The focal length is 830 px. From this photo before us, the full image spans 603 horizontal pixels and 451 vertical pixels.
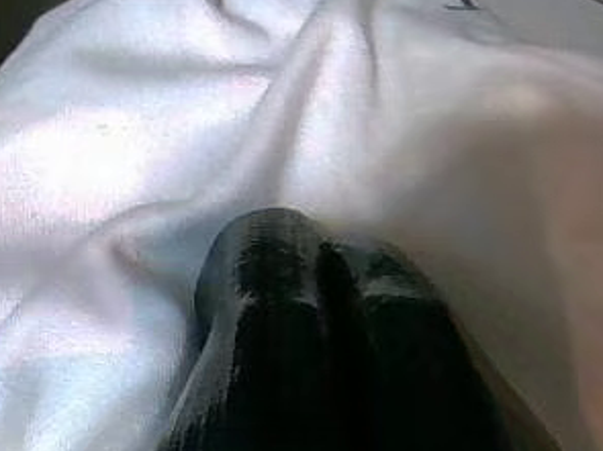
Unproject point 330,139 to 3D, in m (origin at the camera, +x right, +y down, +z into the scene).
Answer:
(0.004, -0.012, 0.113)

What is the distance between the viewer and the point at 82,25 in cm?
12.9

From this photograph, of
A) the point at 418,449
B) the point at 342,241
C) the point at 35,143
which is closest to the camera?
the point at 418,449

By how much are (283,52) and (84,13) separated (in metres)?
0.034

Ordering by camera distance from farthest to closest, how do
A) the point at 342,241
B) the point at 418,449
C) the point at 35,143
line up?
the point at 35,143, the point at 342,241, the point at 418,449

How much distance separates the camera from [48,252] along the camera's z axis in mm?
103

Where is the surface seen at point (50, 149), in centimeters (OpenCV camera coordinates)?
(-3.6, -1.1, 11.5)

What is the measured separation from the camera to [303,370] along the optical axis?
6.5 centimetres

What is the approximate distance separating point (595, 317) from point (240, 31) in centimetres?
6.8

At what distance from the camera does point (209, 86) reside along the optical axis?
121mm

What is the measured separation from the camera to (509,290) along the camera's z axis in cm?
10.0

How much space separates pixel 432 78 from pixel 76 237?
0.056m

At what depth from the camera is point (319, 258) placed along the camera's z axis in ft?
0.269

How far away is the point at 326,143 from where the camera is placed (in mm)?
113

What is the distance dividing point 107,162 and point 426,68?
0.159 feet

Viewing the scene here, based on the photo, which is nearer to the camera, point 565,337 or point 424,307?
point 424,307

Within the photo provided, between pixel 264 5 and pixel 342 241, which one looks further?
pixel 264 5

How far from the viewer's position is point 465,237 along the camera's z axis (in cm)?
10.4

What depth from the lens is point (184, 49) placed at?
0.128 m

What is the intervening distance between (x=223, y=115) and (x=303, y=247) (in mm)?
41

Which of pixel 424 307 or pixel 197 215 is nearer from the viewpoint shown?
pixel 424 307

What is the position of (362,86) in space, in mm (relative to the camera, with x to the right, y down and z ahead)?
(9, -20, 119)
